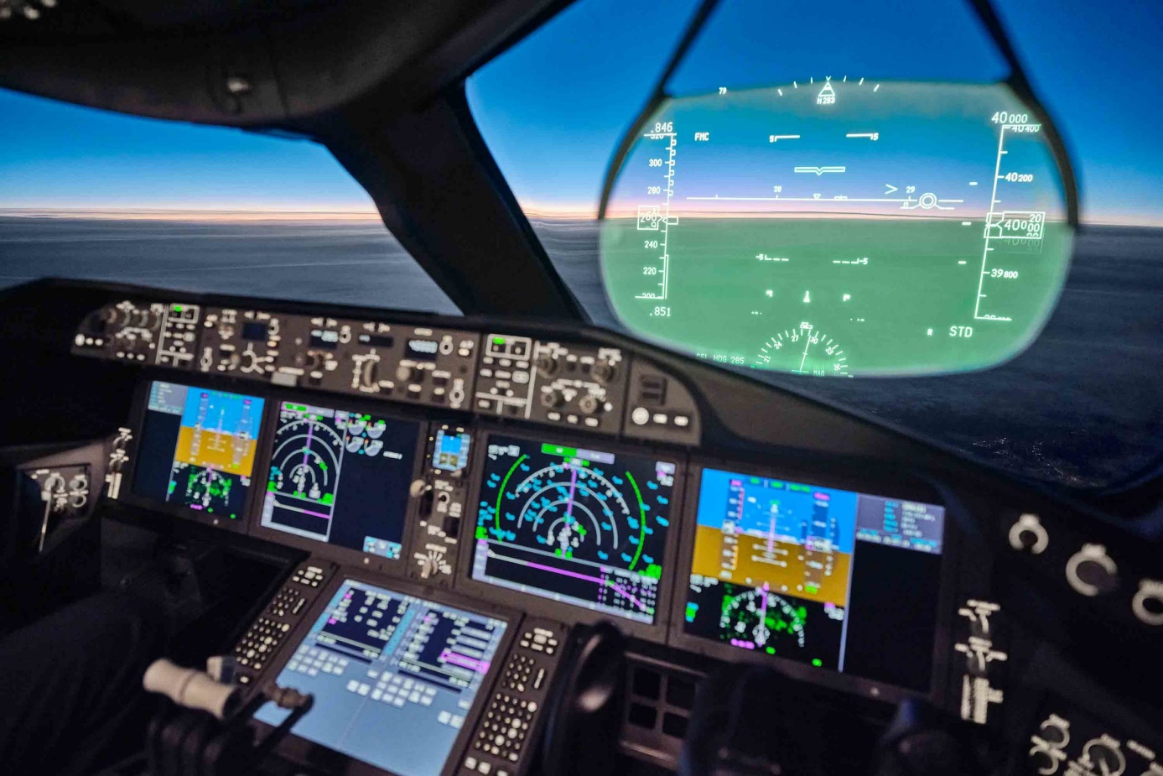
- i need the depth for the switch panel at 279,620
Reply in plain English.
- It's about 42.8 in away.
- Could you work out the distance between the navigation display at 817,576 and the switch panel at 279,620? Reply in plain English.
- The distance is about 28.4 in.
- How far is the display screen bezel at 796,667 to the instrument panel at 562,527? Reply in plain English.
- My estimate is 13.5 in.
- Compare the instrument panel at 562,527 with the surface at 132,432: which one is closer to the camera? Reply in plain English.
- The instrument panel at 562,527 sits closer.
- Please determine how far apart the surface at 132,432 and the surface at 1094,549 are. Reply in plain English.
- About 54.5 in.
